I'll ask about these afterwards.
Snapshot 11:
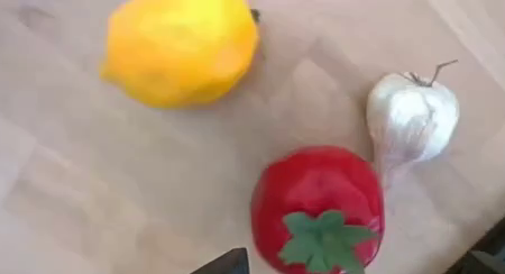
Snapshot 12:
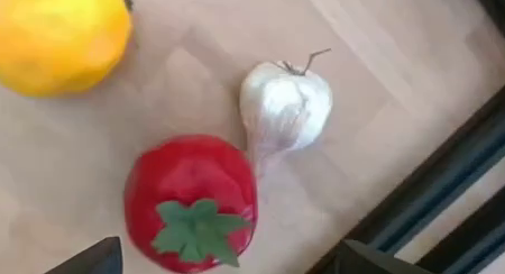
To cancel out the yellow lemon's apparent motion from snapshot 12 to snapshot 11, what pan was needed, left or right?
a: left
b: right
b
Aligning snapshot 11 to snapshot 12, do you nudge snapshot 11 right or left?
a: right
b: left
b
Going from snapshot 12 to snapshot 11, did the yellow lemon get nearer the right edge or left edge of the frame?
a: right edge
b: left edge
a
